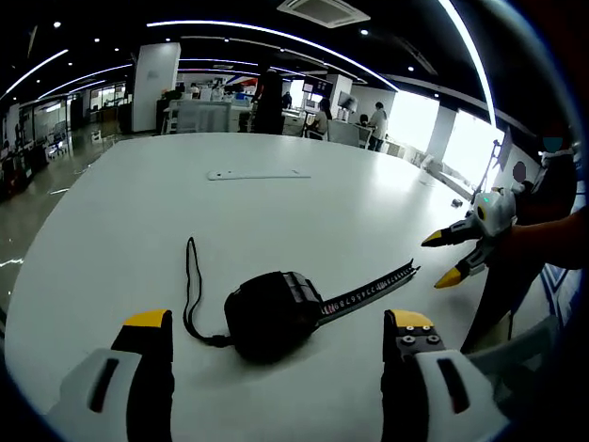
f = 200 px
In this image, the depth of the spot at pixel x=167, y=117 is roughly 2295 millimeters.
Measured point to point, the spot at pixel x=433, y=304 and the spot at pixel x=412, y=244 are 172 millimeters apart.
In this image, the depth of the spot at pixel x=419, y=111 is roughly 4233 millimeters.
From the viewpoint of this photo, the spot at pixel x=181, y=233 is 275 millimeters away.
Along the camera's viewing axis, the spot at pixel x=412, y=244 is 403 millimeters out.
The range from the camera to the spot at pixel x=424, y=147 is 4414 millimeters.
Out of the spot at pixel x=433, y=304 and the spot at pixel x=180, y=337, the one further from the camera is the spot at pixel x=433, y=304.
